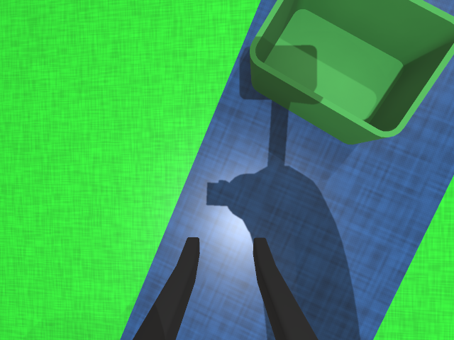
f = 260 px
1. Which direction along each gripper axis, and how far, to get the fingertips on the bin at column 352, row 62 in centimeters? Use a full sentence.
I can touch the bin with my fingertips by moving 12.1 centimeters right, 11.5 centimeters up and 13.3 centimeters forward.
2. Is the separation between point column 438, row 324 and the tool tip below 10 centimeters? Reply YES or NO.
NO.
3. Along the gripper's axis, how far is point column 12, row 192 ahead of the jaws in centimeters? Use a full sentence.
Point column 12, row 192 lies ahead of the gripper tips, along the gripper axis, by 13.6 centimeters.
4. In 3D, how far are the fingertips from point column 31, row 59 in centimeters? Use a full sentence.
Distance from the claw tips to point column 31, row 59 is estimated at 31.0 centimeters.
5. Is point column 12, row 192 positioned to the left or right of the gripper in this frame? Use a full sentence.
Relative to the end effector, point column 12, row 192 falls on the left.
